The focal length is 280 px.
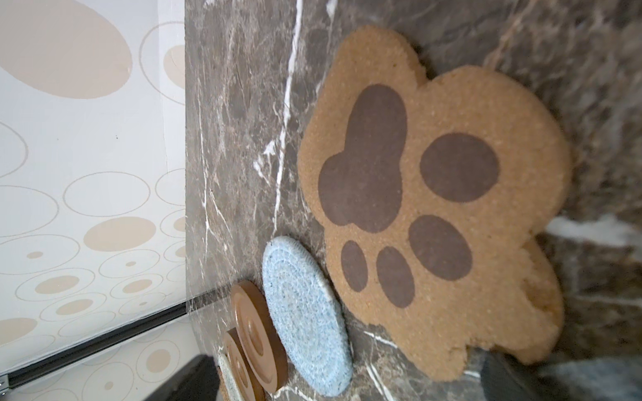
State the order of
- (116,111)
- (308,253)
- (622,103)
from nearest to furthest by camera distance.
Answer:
(622,103) → (308,253) → (116,111)

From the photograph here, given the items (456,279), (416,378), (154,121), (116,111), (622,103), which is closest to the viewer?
(622,103)

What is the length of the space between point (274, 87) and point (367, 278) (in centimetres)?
11.9

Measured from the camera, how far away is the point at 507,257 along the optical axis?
2.90 inches

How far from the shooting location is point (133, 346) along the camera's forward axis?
2.777 ft

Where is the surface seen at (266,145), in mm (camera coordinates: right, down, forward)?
(-36, -35, 199)

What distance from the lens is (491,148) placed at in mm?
72

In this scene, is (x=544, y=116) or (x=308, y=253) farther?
(x=308, y=253)

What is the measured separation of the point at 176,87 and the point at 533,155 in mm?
418

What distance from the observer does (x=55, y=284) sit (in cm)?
57.5

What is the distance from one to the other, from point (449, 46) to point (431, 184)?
0.129 feet

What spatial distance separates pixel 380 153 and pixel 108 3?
0.334m

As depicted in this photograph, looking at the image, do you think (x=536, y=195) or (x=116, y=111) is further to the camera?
(x=116, y=111)

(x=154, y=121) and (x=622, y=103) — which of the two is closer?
(x=622, y=103)

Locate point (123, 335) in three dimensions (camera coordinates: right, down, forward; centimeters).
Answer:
(-54.6, 35.6, 83.5)

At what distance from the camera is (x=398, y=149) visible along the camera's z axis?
3.89 inches

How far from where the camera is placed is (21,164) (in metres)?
0.382

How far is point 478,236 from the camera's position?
8.0 cm

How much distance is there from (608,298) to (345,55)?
4.32 inches

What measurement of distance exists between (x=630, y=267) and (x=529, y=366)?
0.041 meters

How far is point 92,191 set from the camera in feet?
1.505

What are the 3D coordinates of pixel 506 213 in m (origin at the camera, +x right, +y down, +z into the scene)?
(0.052, 0.003, 0.072)

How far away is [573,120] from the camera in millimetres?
60
